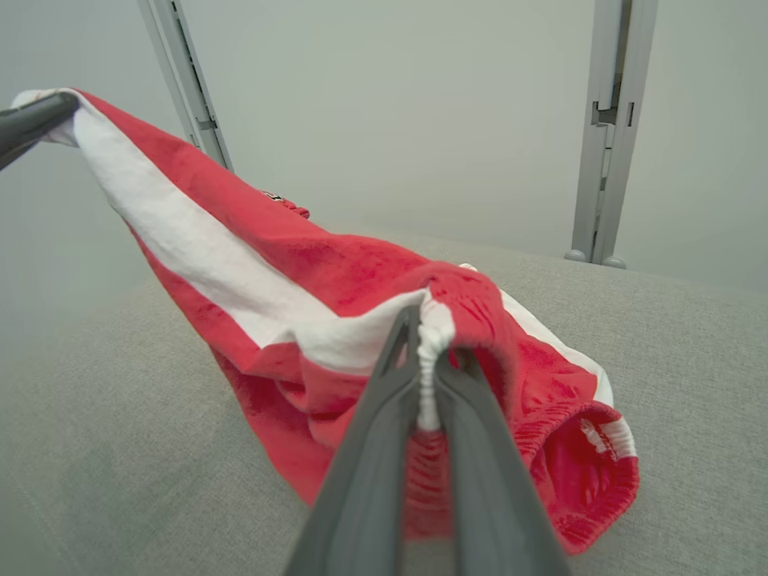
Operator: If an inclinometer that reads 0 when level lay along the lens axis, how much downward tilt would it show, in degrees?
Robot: 31
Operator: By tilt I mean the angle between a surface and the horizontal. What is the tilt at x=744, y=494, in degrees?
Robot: 0
